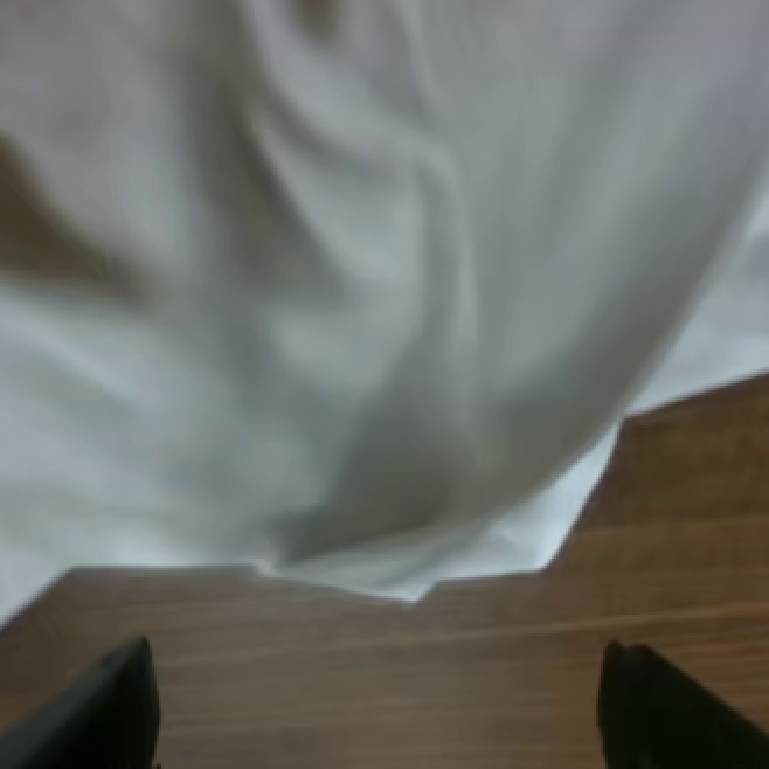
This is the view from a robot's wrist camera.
[INFO] the white fabric at pixel (461, 211) up/down offset (gripper frame): 0.050 m up.
[INFO] tool tip to the white fabric at pixel (461, 211) along axis: 0.039 m.
[INFO] L/R offset to the white fabric at pixel (461, 211): 0.010 m to the right.
